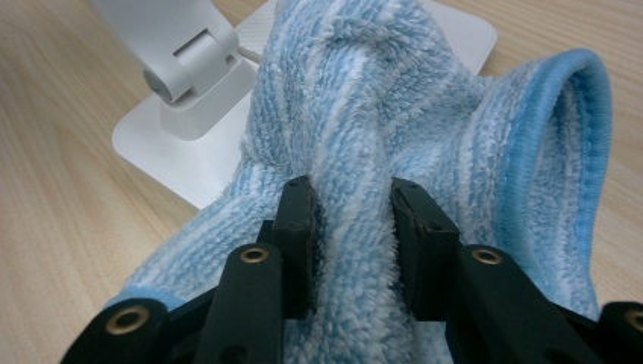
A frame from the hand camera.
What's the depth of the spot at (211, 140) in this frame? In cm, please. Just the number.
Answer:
16
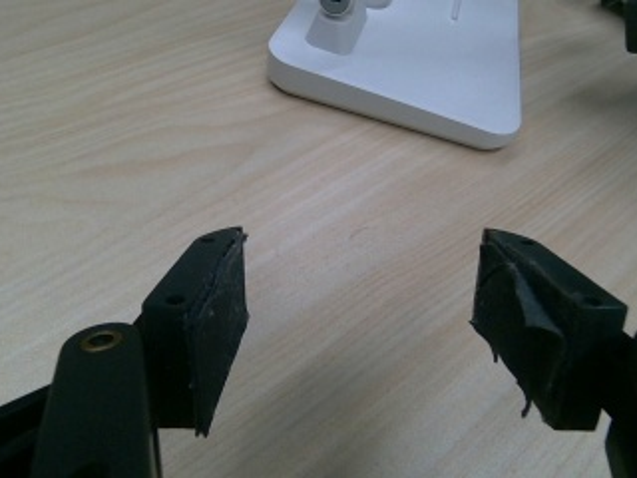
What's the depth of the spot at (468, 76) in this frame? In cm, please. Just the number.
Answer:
21
